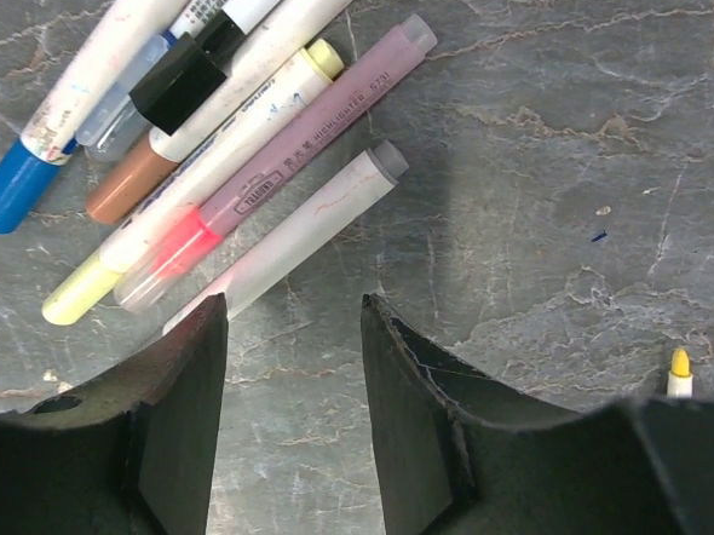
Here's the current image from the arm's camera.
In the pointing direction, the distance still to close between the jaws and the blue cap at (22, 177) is 33 millimetres.
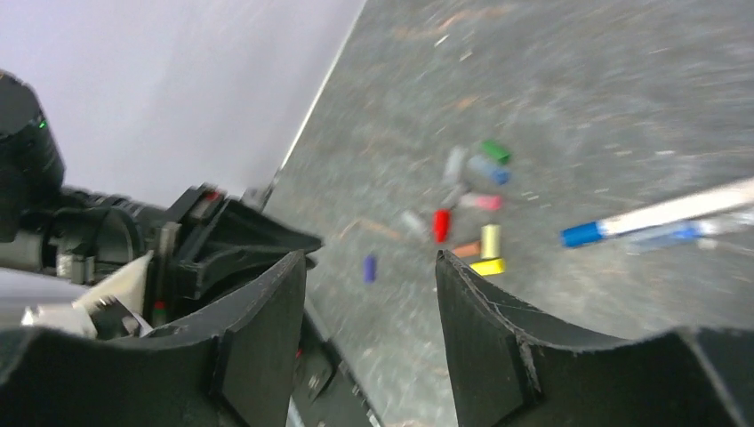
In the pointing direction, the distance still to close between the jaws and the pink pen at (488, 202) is 160 millimetres.
